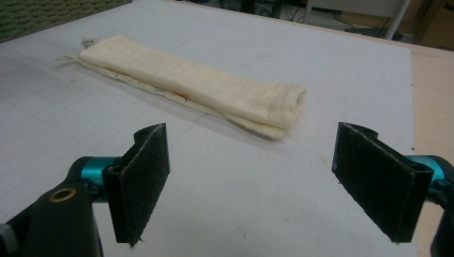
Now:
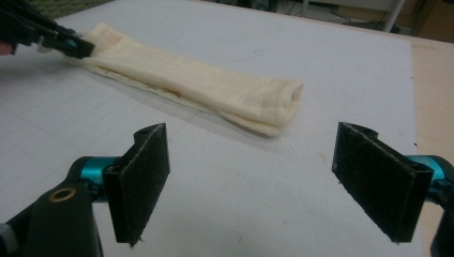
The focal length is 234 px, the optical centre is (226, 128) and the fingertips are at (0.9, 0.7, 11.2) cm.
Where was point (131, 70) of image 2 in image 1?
[141, 73]
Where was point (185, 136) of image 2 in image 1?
[192, 137]
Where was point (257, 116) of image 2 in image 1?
[264, 119]
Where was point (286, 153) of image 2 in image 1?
[288, 155]
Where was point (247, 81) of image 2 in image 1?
[253, 86]
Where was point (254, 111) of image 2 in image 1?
[261, 115]
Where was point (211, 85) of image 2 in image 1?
[219, 89]
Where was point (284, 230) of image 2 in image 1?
[286, 227]
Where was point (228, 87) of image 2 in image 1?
[235, 91]
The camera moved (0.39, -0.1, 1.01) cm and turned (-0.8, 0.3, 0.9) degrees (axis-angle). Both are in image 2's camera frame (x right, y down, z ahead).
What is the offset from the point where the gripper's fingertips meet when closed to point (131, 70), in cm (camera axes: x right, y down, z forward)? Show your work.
Match in image 1: (141, 73)
Lens distortion: small
Without the rotation = (141, 73) rotated by (0.8, -0.3, -0.9) degrees = (138, 71)
Parallax in x = 138 - 131 = 7 px, too small to triangulate
Estimated depth ≈ 26.3 cm
Right of the camera = (x - centre x) · depth / focal length = (131 - 226) · 26.3 / 234 = -10.7 cm
Down from the camera = (y - centre y) · depth / focal length = (70 - 128) · 26.3 / 234 = -6.5 cm
Offset = (right, down, depth) - fingertips = (-10.7, -6.5, 26.3) - (0.9, 0.7, 11.2) = (-11.6, -7.2, 15.1) cm
Is that point where the fingertips would close? no
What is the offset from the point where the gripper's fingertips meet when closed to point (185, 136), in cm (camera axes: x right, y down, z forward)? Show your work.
Match in image 1: (192, 137)
Lens distortion: small
Without the rotation = (192, 137) rotated by (0.8, -0.3, -0.9) degrees = (191, 134)
Parallax in x = 191 - 185 = 6 px, too small to triangulate
Estimated depth ≈ 21.4 cm
Right of the camera = (x - centre x) · depth / focal length = (185 - 226) · 21.4 / 234 = -3.7 cm
Down from the camera = (y - centre y) · depth / focal length = (136 - 128) · 21.4 / 234 = 0.7 cm
Offset = (right, down, depth) - fingertips = (-3.7, 0.7, 21.4) - (0.9, 0.7, 11.2) = (-4.6, 0.0, 10.2) cm
Is that point where the fingertips would close? no
